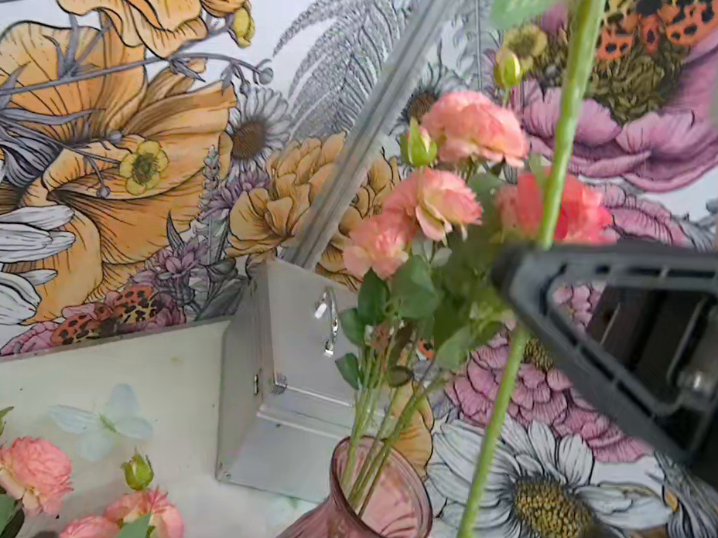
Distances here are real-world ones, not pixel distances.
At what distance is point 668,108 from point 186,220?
1.947ft

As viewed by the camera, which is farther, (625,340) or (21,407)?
(21,407)

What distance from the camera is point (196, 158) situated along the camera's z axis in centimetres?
63.2

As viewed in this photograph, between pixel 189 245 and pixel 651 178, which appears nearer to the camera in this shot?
pixel 651 178

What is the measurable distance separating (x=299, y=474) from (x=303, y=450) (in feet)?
0.134

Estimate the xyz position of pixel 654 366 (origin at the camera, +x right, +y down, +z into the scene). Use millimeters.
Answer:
(96, 30, 178)

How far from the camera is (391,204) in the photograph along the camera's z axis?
1.424 ft

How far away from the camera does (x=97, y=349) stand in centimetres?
67.4

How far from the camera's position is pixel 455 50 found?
2.473 ft

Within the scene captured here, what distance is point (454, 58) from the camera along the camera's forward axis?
75.7cm

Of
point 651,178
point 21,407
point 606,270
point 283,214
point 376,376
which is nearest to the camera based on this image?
point 606,270

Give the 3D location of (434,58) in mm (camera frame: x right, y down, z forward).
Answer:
(107, -290, 771)

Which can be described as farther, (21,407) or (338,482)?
(21,407)

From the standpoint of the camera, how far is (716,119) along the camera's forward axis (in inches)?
7.63

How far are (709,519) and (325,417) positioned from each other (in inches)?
17.49

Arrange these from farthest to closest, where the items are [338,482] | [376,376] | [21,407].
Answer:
[21,407]
[376,376]
[338,482]

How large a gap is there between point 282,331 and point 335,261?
0.284m

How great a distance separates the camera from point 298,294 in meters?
0.717

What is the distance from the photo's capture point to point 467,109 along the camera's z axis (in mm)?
473

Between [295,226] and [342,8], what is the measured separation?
13.17 inches

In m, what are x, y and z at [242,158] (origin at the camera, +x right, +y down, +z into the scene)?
(-0.158, -0.139, 0.688)

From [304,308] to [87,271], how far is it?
27.4 cm

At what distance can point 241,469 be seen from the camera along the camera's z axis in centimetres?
61.6
